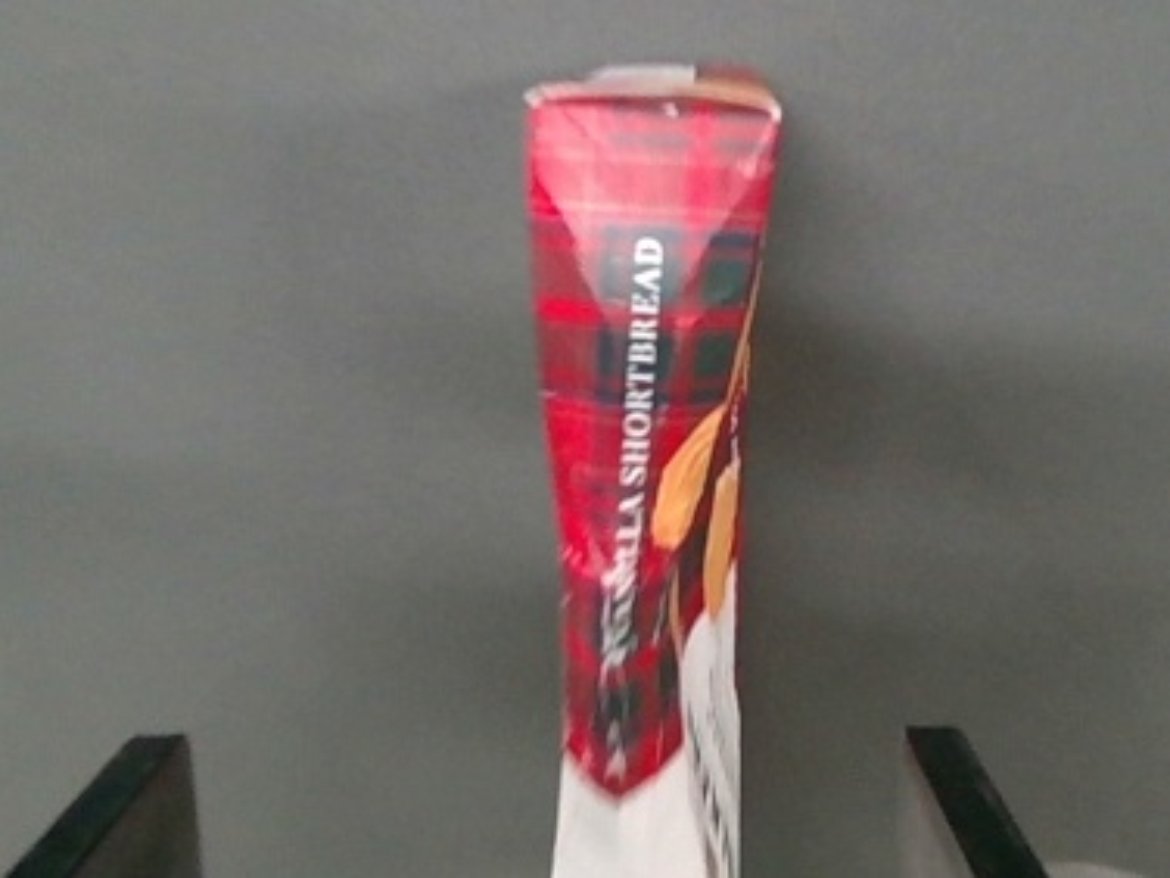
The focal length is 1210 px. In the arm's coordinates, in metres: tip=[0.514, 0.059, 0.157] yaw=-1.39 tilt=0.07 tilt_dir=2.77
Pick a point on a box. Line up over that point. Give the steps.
Box: at (658, 496)
Where the gripper would land: (565, 600)
Error right in the picture ≈ 0.017 m
Error up in the picture ≈ 0.018 m
Picture right, in the arm's axes = (cos(yaw), sin(yaw)) = (cos(-1.39), sin(-1.39)) = (0.180, -0.984)
Picture up, in the arm's axes = (-sin(yaw), cos(yaw)) = (0.984, 0.180)
Move = error right × picture right + error up × picture up = 0.017 × (0.180, -0.984) + 0.018 × (0.984, 0.180) = (0.021, -0.013) m
New position = tip + move = (0.514, 0.059) + (0.021, -0.013) = (0.535, 0.046) m
Distance to move = √(0.021² + (-0.013)²) = 0.025 m
Lined up before the move (within 0.02 m)? 0.025 ≥ 0.02, so no
